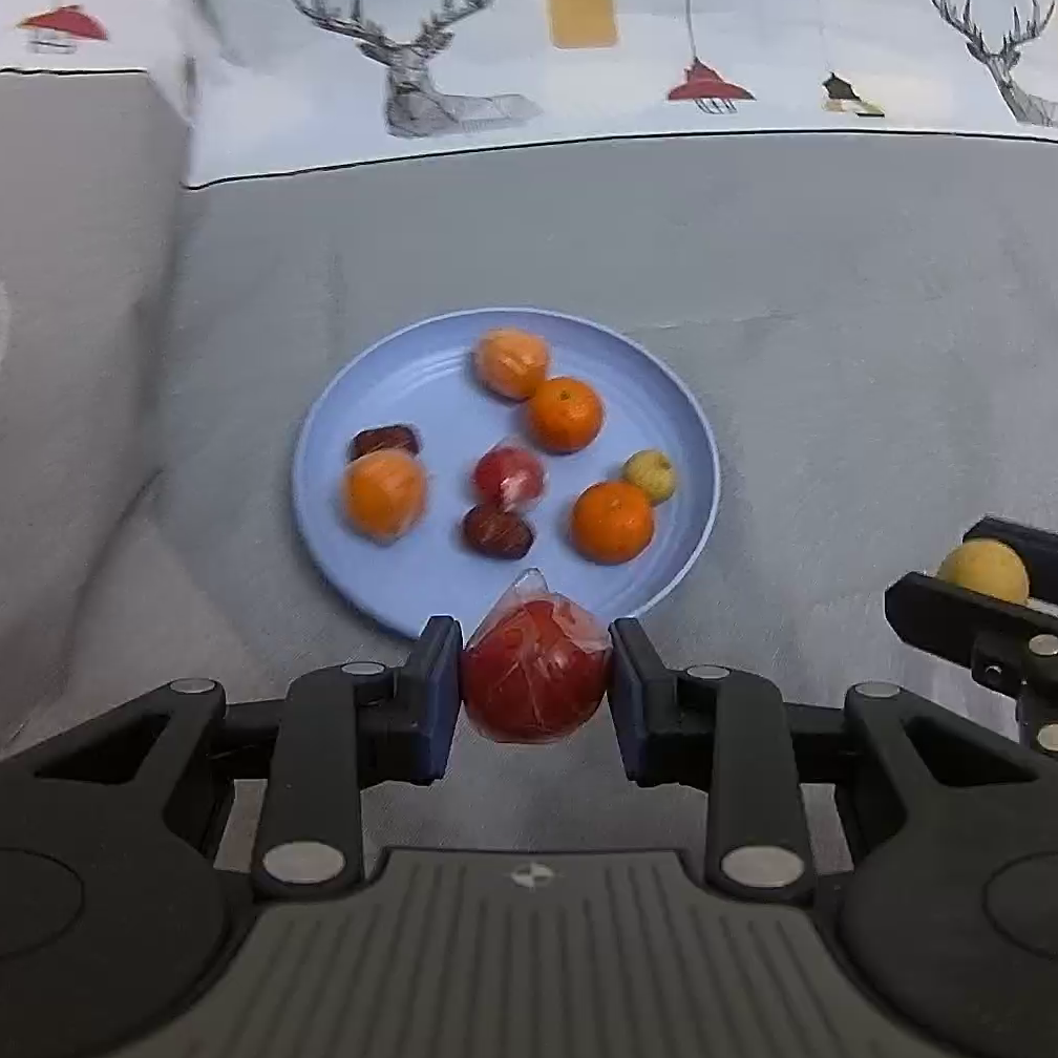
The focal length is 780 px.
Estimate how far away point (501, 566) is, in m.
0.343
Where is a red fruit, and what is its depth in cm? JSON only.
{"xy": [532, 672], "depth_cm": 13.0}
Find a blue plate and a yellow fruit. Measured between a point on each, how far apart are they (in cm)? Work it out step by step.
Blue plate: at (341, 428), depth ≈ 37.5 cm
Yellow fruit: at (986, 570), depth ≈ 16.9 cm
Offset in the image plane ≈ 21.1 cm
Depth offset = 37.5 - 16.9 = 20.6 cm
Straight-line distance = sqrt(offset in the image plane^2 + depth offset^2) = sqrt(21.1^2 + 20.6^2) = 29.5 cm
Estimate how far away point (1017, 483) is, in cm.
37.6
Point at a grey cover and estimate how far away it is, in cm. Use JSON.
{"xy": [875, 334], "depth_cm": 44.6}
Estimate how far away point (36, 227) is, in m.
0.299
